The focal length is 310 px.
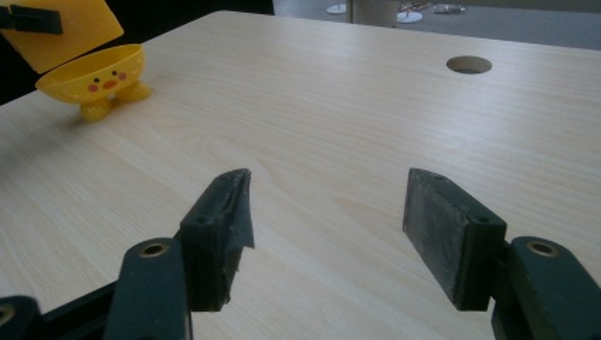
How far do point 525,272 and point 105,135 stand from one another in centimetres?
40.4

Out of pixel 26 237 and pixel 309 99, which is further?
pixel 309 99

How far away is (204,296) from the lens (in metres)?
0.07

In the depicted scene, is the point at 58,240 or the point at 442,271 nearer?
the point at 442,271

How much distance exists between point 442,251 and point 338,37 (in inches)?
17.78

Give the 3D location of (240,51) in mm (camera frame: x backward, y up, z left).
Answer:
(-477, 186, 92)

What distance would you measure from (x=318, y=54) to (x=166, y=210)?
30.1 centimetres

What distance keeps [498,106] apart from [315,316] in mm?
267

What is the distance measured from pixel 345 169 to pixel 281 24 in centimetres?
38.2

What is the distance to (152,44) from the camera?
0.55m

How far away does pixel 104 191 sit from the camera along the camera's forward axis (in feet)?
0.93

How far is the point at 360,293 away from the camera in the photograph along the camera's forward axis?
0.19 meters

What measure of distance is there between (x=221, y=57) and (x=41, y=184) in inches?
11.31

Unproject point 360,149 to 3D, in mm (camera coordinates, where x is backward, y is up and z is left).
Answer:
(-281, 20, -56)

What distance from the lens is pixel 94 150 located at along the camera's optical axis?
334mm

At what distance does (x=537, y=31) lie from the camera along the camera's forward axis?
1.81 metres

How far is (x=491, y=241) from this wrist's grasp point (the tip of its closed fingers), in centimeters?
5.6

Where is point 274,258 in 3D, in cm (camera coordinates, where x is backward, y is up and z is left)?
(-21.1, -6.0, 1.7)

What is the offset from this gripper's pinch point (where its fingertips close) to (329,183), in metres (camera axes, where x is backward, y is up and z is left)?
(-0.143, -0.002, -0.016)

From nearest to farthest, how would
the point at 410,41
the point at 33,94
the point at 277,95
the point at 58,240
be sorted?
the point at 58,240, the point at 277,95, the point at 410,41, the point at 33,94

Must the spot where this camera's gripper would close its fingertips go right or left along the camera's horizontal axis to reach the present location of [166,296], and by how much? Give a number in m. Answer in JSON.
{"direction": "left", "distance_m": 0.032}

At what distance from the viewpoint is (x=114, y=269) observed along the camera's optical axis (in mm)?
221

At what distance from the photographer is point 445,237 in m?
0.08

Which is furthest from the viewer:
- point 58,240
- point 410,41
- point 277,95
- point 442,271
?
point 410,41

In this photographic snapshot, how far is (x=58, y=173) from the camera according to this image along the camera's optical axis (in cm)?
31.2

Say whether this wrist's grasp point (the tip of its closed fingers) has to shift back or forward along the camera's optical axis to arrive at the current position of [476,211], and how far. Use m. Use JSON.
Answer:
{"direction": "back", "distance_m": 0.041}

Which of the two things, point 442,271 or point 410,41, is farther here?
point 410,41
